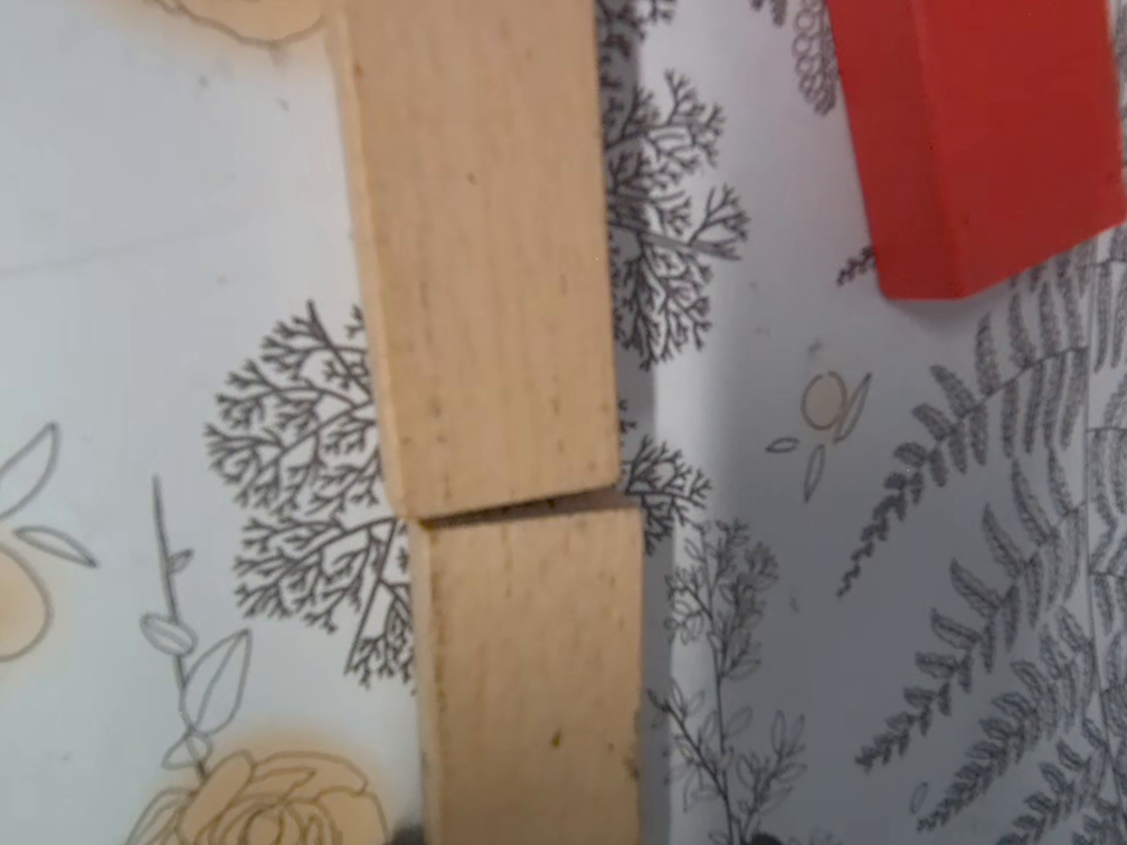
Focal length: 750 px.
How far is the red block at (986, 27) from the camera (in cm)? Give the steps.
True size ~ 3.5 cm
Opposite edges: (834, 44), (1109, 15)
Size in pixels = sqrt((1109 - 834)**2 + (44 - 15)**2) = 277 px
Depth = focal length * true size / size in pixels = 750 * 3.5 / 277 = 9.5 cm
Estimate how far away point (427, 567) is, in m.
0.080
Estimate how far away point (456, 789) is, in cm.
8.5
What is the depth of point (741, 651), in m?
0.113
